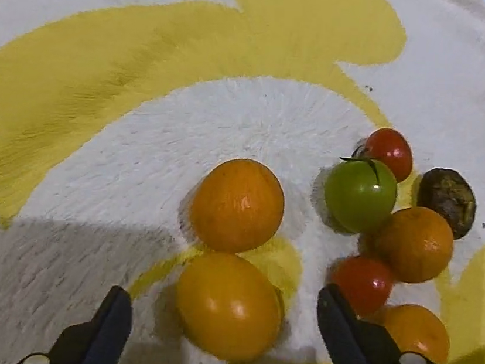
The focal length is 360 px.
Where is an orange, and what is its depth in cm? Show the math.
Position in the image: (237, 204)
Opposite edges: (202, 243), (273, 173)
Span in pixels = sqrt((273 - 202)^2 + (243 - 173)^2) = 100 px
True span ≈ 3.8 cm
Depth = focal length * true span / span in pixels = 360 * 3.8 / 100 = 13.7 cm
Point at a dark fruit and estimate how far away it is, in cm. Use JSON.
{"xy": [448, 201], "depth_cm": 16.4}
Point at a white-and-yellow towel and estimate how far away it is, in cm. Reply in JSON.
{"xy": [53, 175], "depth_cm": 14.5}
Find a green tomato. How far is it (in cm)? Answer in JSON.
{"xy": [360, 193], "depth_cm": 14.8}
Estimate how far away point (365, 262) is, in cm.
14.5
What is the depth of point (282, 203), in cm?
13.7
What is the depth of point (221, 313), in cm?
11.7
